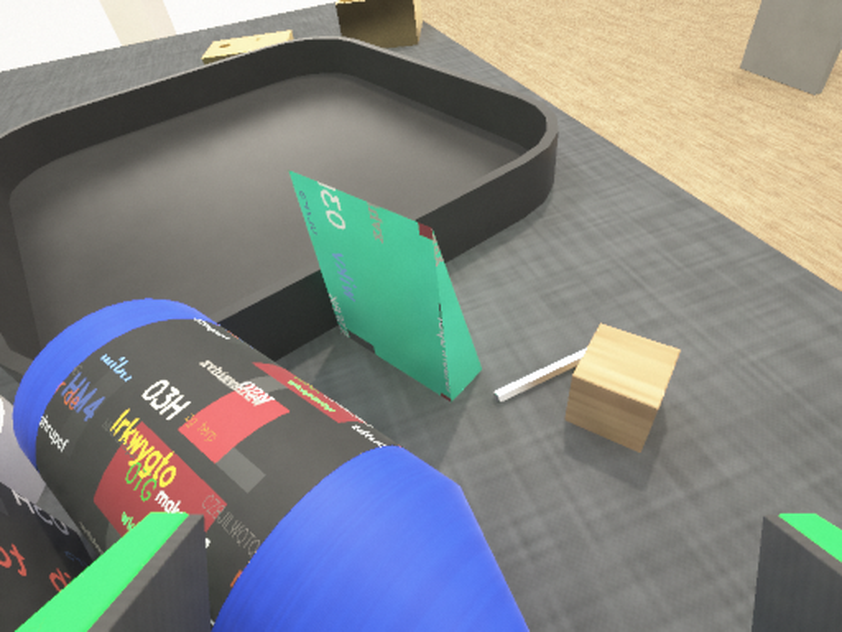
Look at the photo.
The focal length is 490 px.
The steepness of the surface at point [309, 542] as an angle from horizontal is 1°.
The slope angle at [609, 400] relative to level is 90°.
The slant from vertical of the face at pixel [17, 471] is 0°.
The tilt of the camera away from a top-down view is 46°.
